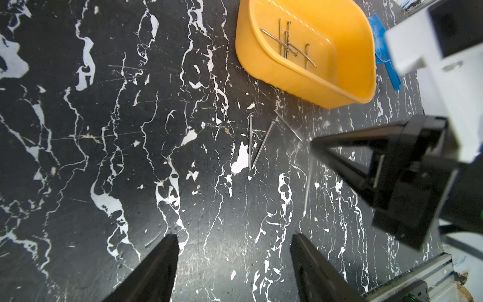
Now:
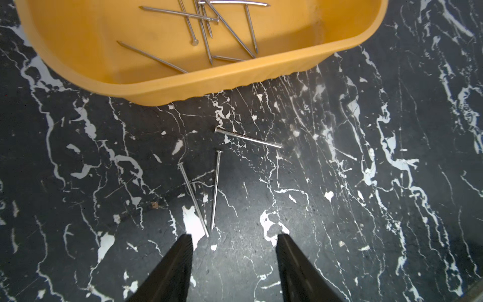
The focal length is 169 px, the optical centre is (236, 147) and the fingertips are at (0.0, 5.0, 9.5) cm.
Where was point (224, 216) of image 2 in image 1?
[261, 162]
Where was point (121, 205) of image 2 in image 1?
[209, 118]
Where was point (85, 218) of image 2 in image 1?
[185, 113]
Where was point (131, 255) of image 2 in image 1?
[202, 153]
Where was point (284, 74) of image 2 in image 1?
[315, 102]
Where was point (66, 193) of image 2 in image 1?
[181, 91]
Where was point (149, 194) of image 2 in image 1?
[226, 122]
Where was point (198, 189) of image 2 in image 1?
[253, 137]
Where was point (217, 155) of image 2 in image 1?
[270, 124]
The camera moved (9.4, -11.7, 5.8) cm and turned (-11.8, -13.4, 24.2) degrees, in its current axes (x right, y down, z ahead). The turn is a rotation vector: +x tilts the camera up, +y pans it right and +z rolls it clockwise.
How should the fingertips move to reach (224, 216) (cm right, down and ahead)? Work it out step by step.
Same point in image 1: (261, 162)
Lens distortion: small
With the camera's turn undone = (261, 162) rotated by (11.8, 13.4, -24.2) degrees = (300, 107)
Disparity in y = 107 - 216 = -109 px
Pixels from centre = 107 - 147 = -40 px
Depth = (focal length * move down - pixels from centre * move ahead) / disparity = (169 * (-11.7) - (-40) * 5.8) / (-109) = (-1977.3 - (-232)) / (-109) = -1745.3 / (-109) = 16.0 cm
Right of the camera ≈ -1.1 cm
Down from the camera ≈ 6.2 cm
From the fingertips = (right, down, depth) - fingertips = (-1.1, 6.2, 16.0) - (0.0, 5.0, 9.5) = (-1.1, 1.2, 6.5) cm
Between the fingers? no
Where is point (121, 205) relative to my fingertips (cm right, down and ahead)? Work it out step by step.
Same point in image 1: (209, 118)
Lens distortion: small
With the camera's turn undone = (209, 118) rotated by (11.8, 13.4, -24.2) degrees = (230, 88)
Disparity in y = 88 - 205 = -117 px
Pixels from centre = 88 - 147 = -59 px
Depth = (focal length * move down - pixels from centre * move ahead) / disparity = (169 * (-11.7) - (-59) * 5.8) / (-117) = (-1977.3 - (-342.2)) / (-117) = -1635.1 / (-117) = 14.0 cm
Right of the camera ≈ -9.5 cm
Down from the camera ≈ 4.5 cm
From the fingertips = (right, down, depth) - fingertips = (-9.5, 4.5, 14.0) - (0.0, 5.0, 9.5) = (-9.5, -0.5, 4.5) cm
Between the fingers? no
